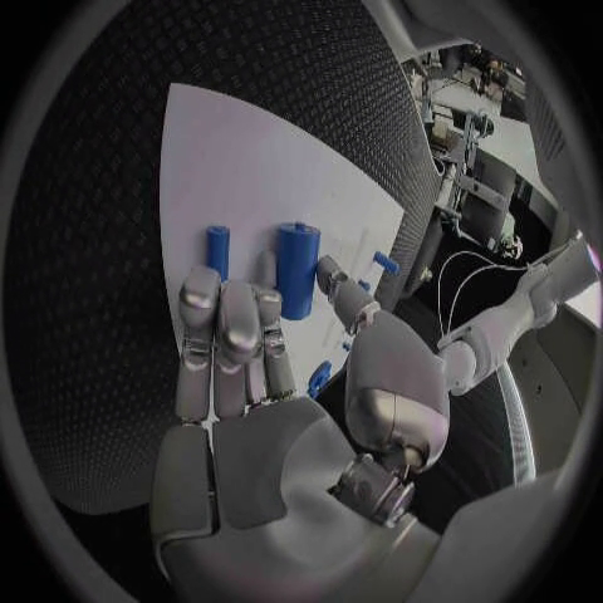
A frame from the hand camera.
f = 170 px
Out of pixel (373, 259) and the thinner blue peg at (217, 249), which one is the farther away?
Pixel (373, 259).
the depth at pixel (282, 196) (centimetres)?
11.6 cm.
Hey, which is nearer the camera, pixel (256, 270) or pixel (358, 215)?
Pixel (256, 270).
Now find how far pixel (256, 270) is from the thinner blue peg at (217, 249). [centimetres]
4.5 cm.
